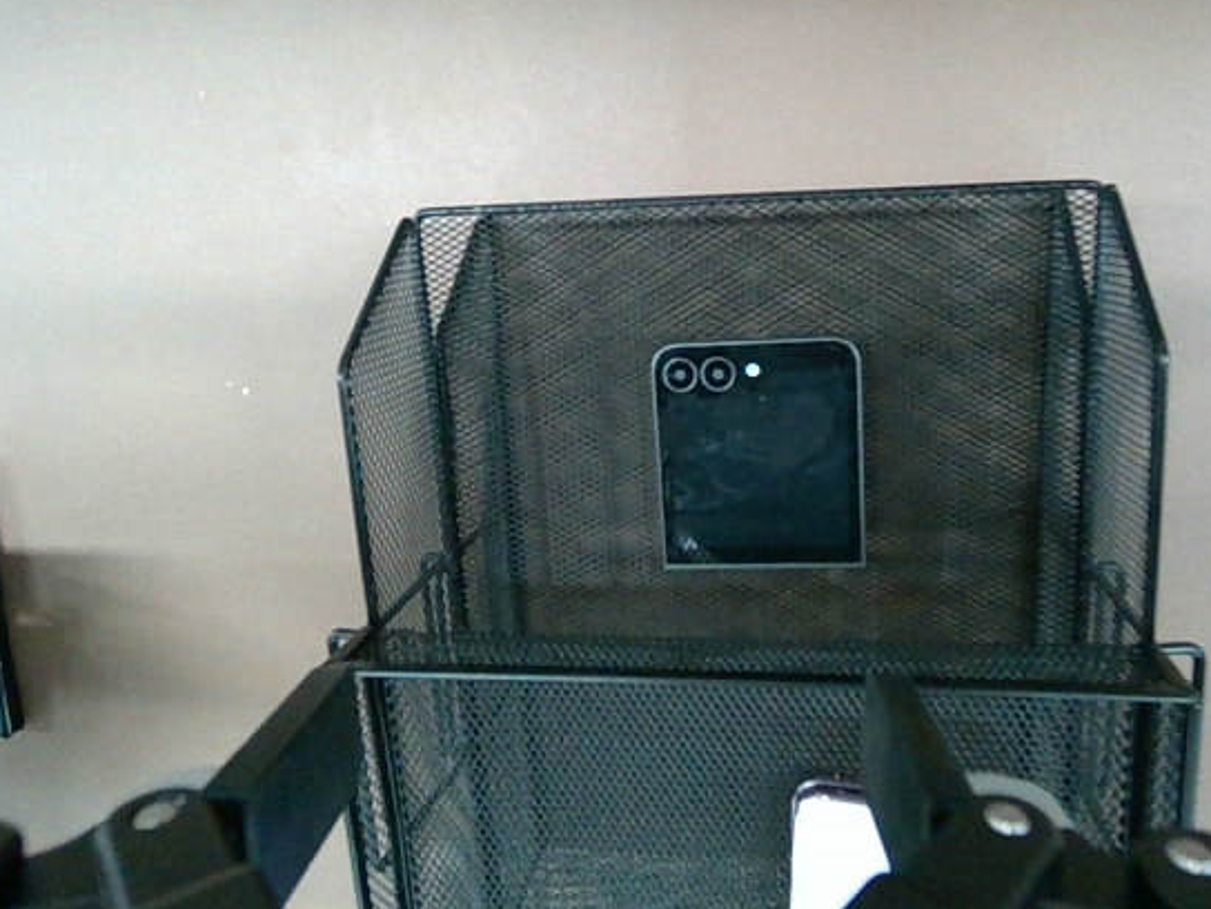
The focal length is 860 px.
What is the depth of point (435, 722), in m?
0.32
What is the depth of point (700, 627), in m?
0.40
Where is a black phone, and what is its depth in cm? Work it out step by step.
Pixel: (753, 486)
Edges: (759, 341), (759, 567)
Size in pixels = 567 - 341 = 226 px
True size ≈ 8.0 cm
Depth = focal length · true size / size in pixels = 860 · 8.0 / 226 = 30.4 cm
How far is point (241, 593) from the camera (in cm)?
43.6
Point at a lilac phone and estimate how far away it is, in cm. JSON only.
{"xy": [831, 849], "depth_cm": 25.8}
